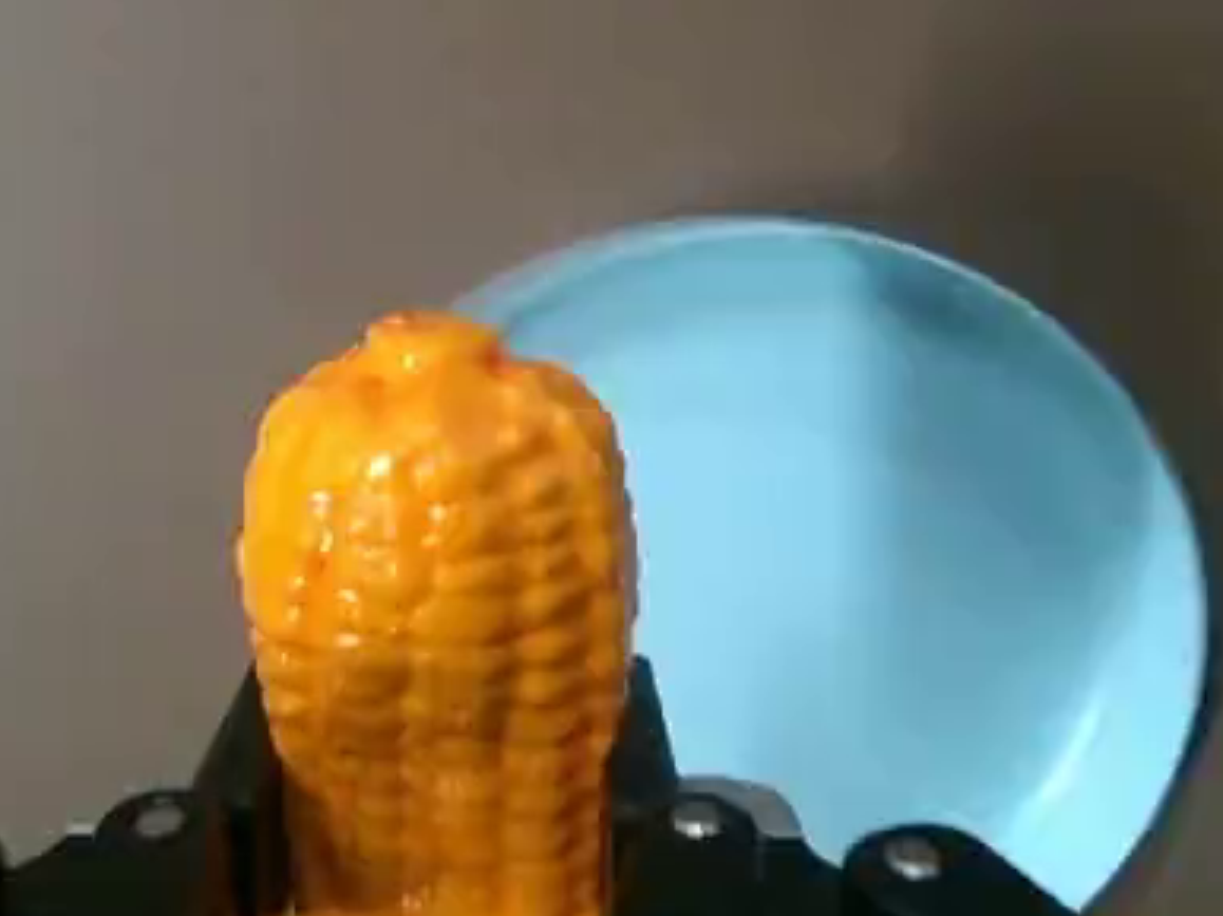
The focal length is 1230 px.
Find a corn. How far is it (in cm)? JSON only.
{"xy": [435, 527], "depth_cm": 11.4}
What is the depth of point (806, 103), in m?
0.24
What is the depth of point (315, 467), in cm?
11.8
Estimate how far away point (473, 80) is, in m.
0.25
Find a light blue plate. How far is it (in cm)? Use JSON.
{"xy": [926, 587], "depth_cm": 25.8}
